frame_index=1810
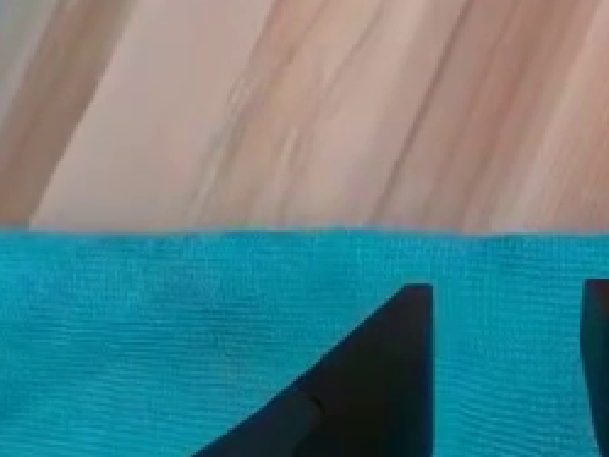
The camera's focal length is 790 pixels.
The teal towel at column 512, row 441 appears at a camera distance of 16.8 cm.
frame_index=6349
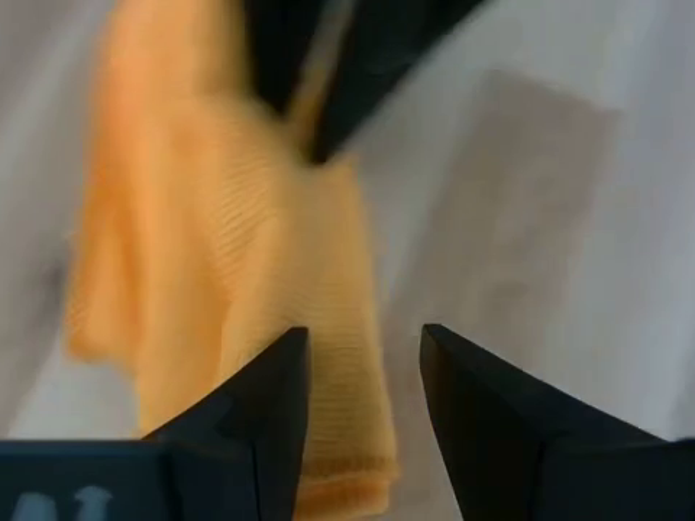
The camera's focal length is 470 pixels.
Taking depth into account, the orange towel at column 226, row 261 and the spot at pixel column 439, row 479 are 8.9 cm apart.
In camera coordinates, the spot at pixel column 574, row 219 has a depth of 15.7 cm.
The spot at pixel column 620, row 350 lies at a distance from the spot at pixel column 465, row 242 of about 5.8 cm.
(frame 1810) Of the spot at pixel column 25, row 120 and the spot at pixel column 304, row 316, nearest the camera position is the spot at pixel column 304, row 316.
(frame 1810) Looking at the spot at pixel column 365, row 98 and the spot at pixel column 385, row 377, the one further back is the spot at pixel column 365, row 98.
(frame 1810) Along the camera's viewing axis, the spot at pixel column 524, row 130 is 18.9 cm out.
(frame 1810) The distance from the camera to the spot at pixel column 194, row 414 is 20.6 cm.
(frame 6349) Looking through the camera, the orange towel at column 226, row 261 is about 12.1 cm away.
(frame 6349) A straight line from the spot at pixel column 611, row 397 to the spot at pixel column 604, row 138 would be 8.5 cm long.
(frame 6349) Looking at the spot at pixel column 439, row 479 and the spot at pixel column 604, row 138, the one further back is the spot at pixel column 604, row 138.
